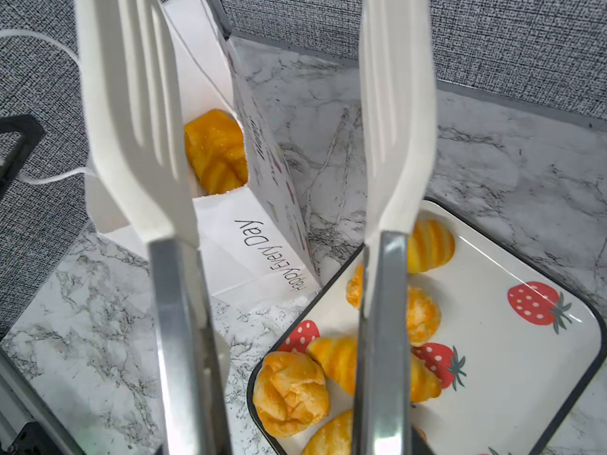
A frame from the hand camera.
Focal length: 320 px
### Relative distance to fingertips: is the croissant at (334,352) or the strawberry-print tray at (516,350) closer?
the croissant

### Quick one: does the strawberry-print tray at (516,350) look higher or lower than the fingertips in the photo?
higher

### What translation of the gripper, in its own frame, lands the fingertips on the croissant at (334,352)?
3.4 cm to the right, 19.7 cm down, 21.8 cm forward

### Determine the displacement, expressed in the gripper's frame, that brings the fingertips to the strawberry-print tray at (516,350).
24.0 cm to the right, 18.6 cm down, 21.1 cm forward

